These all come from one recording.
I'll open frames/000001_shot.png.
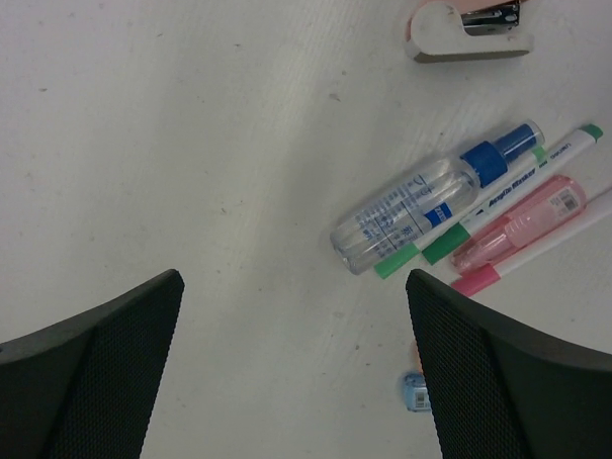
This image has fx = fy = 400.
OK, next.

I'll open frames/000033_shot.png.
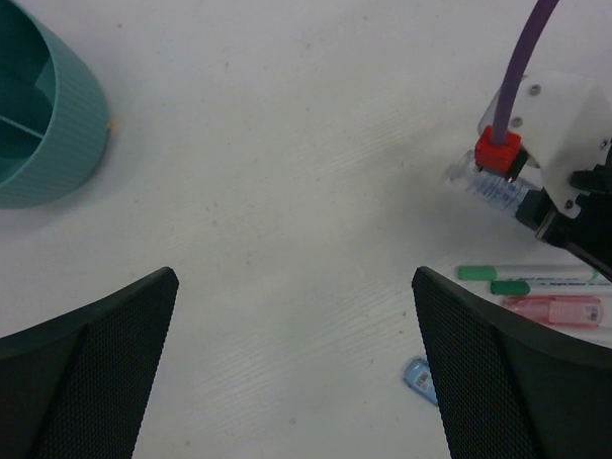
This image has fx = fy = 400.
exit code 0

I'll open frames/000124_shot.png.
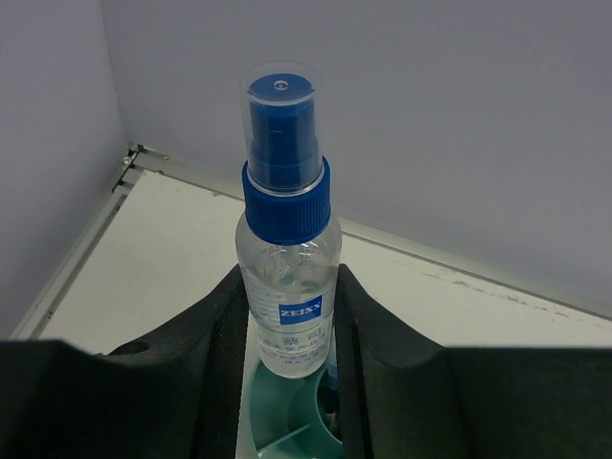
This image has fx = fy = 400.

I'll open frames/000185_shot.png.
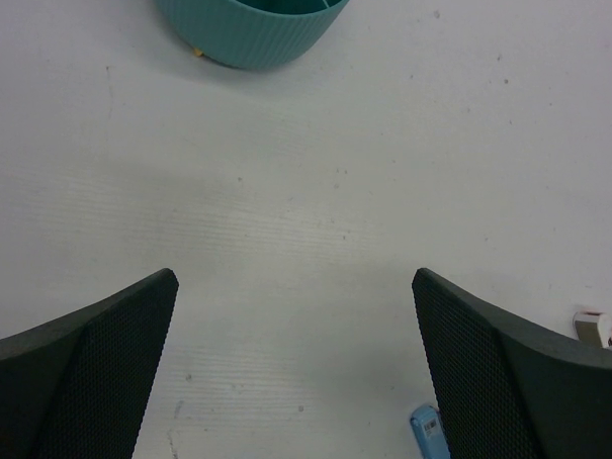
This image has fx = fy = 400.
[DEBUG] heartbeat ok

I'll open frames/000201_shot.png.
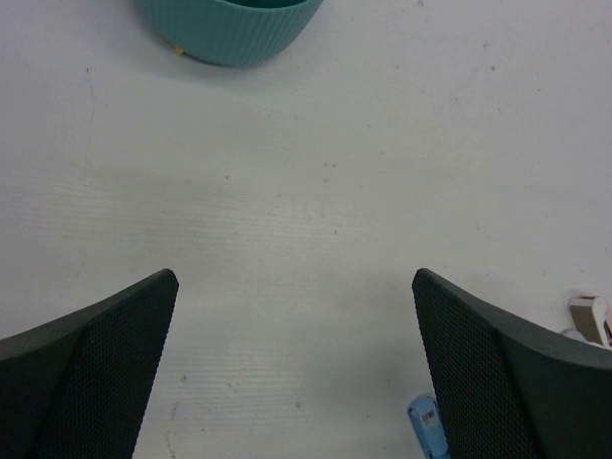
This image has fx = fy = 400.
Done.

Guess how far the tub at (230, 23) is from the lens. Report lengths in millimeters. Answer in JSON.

{"estimate_mm": 247}

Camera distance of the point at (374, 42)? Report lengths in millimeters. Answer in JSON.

{"estimate_mm": 378}

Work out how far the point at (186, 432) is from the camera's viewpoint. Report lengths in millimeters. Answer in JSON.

{"estimate_mm": 284}

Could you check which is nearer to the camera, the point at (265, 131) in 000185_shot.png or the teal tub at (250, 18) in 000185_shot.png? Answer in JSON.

{"estimate": "teal tub at (250, 18) in 000185_shot.png"}

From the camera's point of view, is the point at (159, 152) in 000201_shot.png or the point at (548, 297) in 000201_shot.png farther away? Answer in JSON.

{"estimate": "point at (548, 297) in 000201_shot.png"}

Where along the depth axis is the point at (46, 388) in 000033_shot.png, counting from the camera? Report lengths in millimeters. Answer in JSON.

{"estimate_mm": 77}

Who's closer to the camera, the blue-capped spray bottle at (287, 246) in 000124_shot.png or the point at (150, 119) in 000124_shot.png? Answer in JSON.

{"estimate": "blue-capped spray bottle at (287, 246) in 000124_shot.png"}

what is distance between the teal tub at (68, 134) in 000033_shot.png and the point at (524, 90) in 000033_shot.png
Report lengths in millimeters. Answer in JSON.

{"estimate_mm": 291}

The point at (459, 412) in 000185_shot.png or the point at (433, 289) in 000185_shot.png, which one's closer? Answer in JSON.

{"estimate": "point at (459, 412) in 000185_shot.png"}

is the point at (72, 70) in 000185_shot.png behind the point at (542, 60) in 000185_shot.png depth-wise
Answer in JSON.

{"estimate": false}

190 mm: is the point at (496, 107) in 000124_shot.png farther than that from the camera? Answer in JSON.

{"estimate": true}

